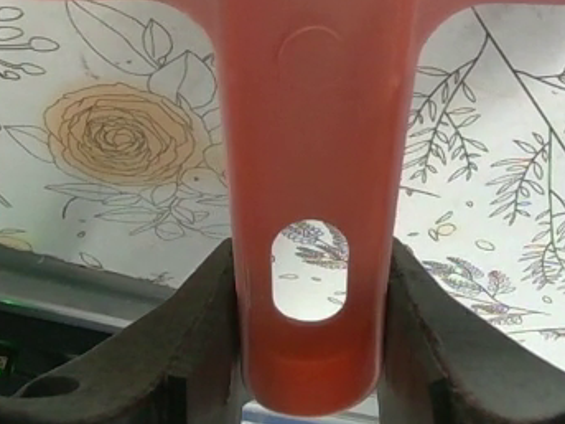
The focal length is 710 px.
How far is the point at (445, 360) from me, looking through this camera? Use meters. 0.083 m
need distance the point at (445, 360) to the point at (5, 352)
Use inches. 8.0 in
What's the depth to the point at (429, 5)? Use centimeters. 8.9 cm
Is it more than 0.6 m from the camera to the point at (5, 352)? no
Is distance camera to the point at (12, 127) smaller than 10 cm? no
